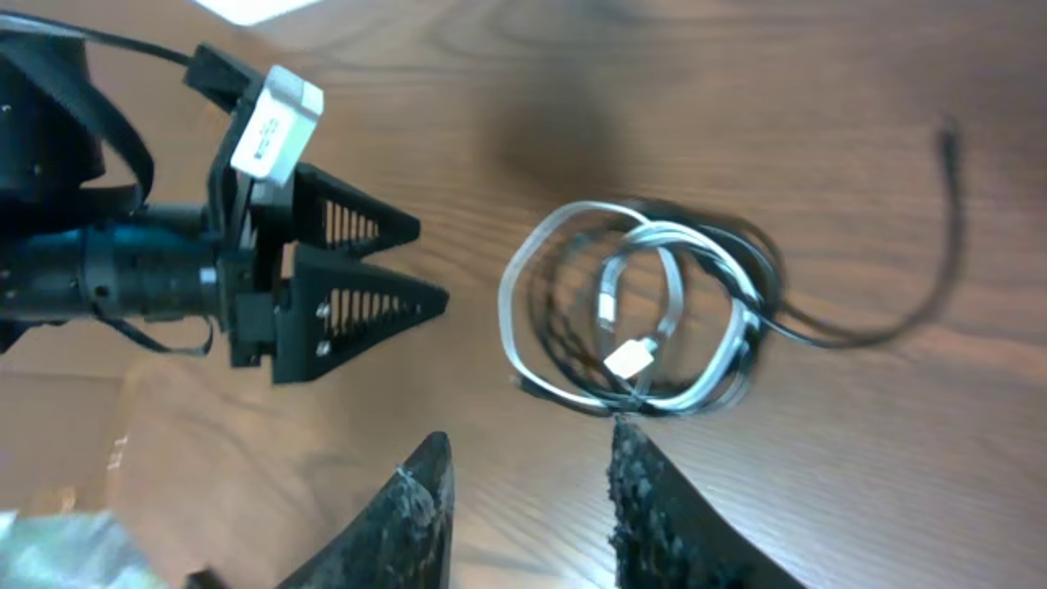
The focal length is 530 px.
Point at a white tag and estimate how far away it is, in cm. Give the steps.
Position in the image: (630, 359)
Edges: (612, 371), (645, 347)
Size in pixels = sqrt((645 - 612)^2 + (371 - 347)^2) = 41 px
Real size: about 2.8 cm
Distance = focal length * real size / size in pixels = 530 * 2.8 / 41 = 36.2 cm
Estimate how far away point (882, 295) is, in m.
0.279
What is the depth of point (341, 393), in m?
0.530
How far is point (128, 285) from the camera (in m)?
0.233
